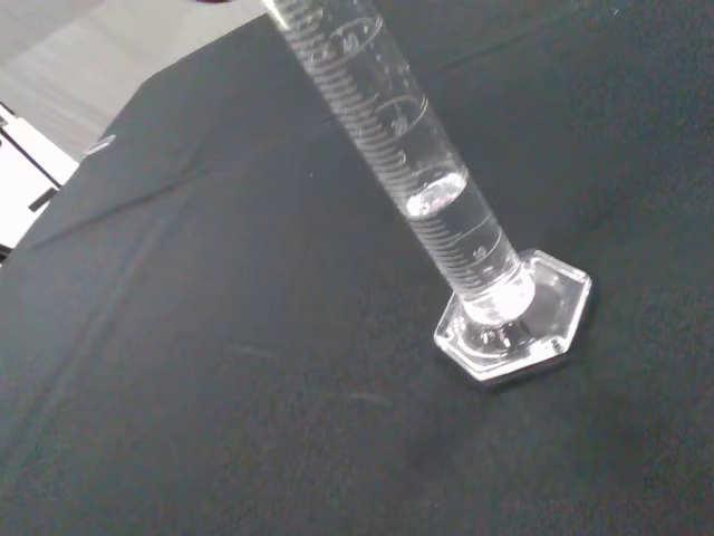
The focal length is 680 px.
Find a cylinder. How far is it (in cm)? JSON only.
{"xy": [346, 49], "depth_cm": 18.6}
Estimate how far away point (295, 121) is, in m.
0.52
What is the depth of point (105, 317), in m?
0.46
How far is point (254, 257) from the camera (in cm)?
40.8
